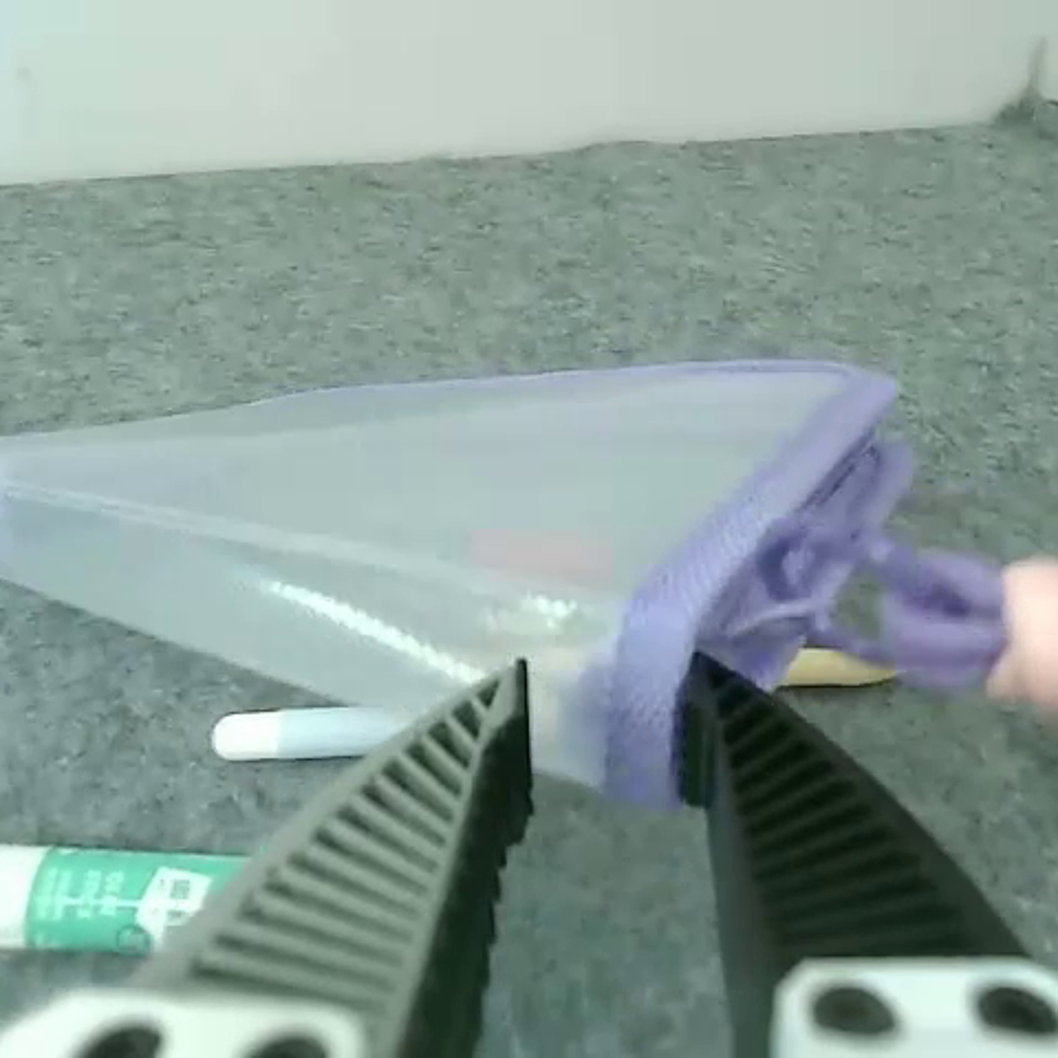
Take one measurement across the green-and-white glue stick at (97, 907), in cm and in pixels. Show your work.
True size: about 1.9 cm
Opposite edges: (96, 950), (99, 849)
Size in pixels = sqrt((99 - 96)^2 + (950 - 849)^2) = 101 px
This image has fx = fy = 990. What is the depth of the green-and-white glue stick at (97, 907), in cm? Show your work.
Distance = focal length * true size / size in pixels = 990 * 1.9 / 101 = 18.6 cm
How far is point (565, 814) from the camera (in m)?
0.244
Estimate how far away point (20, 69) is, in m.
0.368
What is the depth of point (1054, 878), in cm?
25.7
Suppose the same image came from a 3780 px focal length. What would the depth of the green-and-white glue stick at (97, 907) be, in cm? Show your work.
Distance = focal length * true size / size in pixels = 3780 * 1.9 / 101 = 71.1 cm
